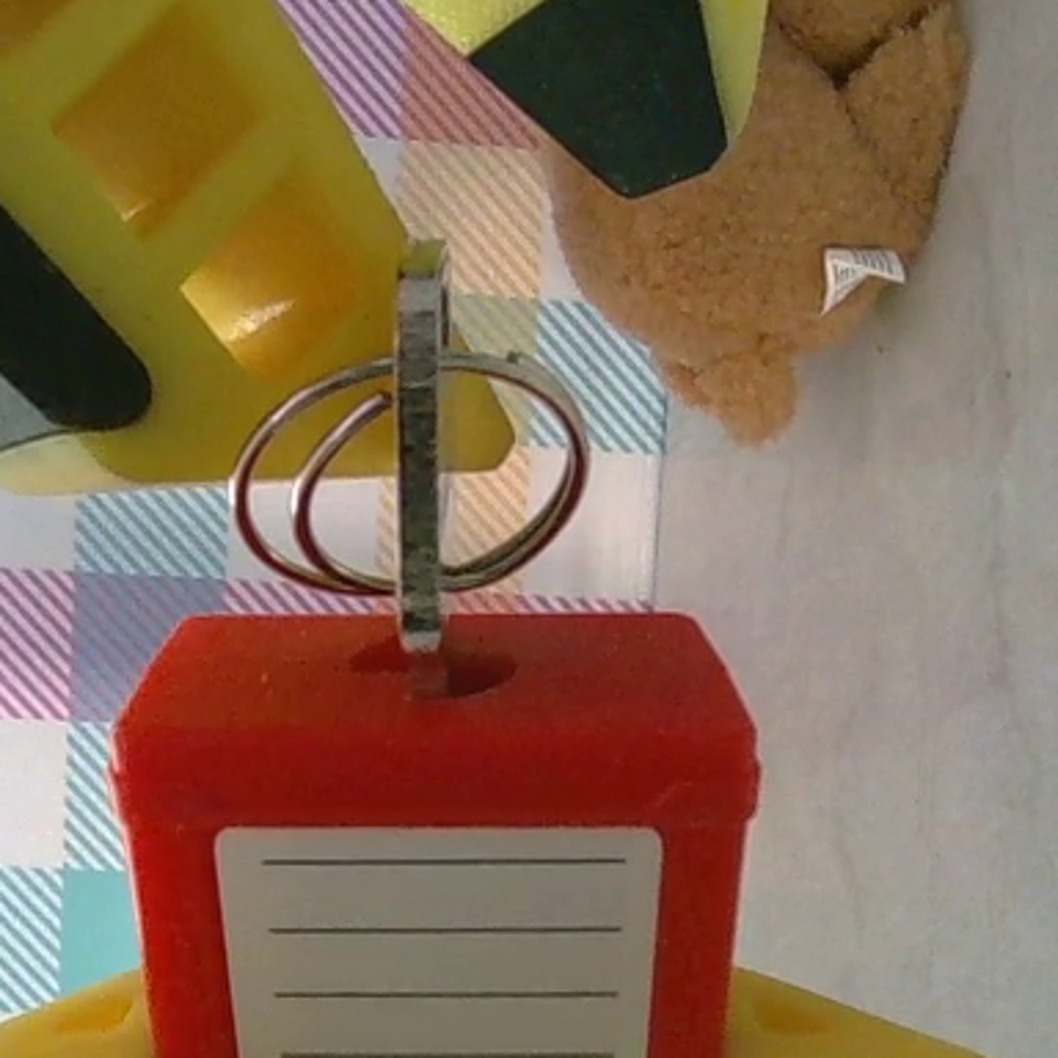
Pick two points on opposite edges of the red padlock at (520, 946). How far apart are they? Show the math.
Actual span ≈ 3.7 cm
Edge pixels: (141, 946), (734, 946)
Span in the image = 734 − 141 = 593 px
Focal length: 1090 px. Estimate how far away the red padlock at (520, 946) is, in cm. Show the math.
Distance = focal length × actual span ÷ span in the image = 1090 × 3.7 ÷ 593 = 6.8 cm
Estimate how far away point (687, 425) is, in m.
0.593
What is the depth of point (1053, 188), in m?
0.284
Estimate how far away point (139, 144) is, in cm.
6.1
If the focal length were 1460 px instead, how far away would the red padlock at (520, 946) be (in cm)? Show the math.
Distance = focal length × actual span ÷ span in the image = 1460 × 3.7 ÷ 593 = 9.1 cm
